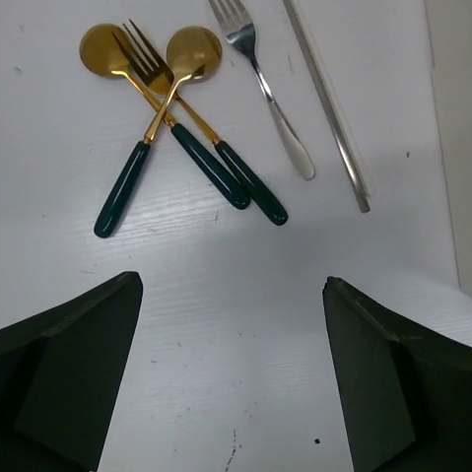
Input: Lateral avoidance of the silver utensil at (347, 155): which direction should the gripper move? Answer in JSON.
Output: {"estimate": "left"}
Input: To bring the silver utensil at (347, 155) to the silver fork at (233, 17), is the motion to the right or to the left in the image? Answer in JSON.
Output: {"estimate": "left"}
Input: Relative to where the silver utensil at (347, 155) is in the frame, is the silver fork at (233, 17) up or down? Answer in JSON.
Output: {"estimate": "up"}
